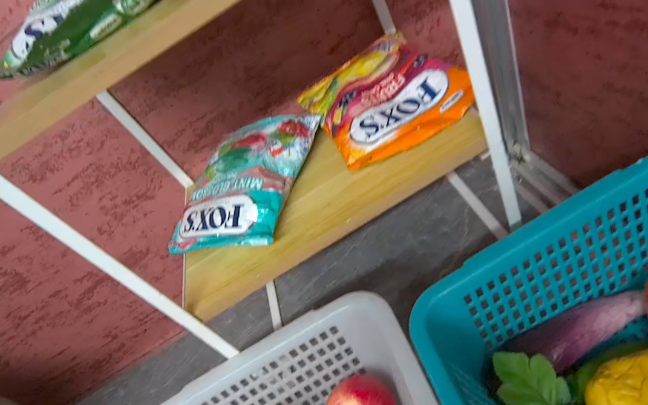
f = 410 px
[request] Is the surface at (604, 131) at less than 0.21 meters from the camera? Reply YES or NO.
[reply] NO
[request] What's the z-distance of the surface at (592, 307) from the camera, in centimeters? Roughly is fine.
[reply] Its depth is about 31 centimeters.
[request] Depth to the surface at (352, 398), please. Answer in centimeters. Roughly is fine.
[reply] That's 32 centimeters.
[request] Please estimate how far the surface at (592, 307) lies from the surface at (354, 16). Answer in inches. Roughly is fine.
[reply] roughly 14 inches
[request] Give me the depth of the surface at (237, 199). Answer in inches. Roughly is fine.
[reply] I'd say 14 inches.
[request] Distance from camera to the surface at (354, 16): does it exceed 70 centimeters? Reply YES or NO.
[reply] NO
